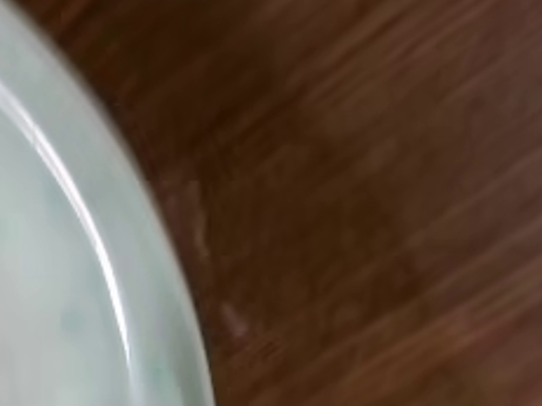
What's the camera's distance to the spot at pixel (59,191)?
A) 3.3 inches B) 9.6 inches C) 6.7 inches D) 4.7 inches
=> D
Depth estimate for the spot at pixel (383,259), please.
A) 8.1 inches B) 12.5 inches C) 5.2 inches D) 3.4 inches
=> C
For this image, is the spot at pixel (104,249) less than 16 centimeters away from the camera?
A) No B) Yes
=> B
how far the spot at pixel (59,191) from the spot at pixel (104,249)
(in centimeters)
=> 1.2 centimeters
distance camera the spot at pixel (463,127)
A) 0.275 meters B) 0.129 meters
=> B
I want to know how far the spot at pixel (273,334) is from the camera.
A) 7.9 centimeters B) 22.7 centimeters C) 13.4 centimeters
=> C
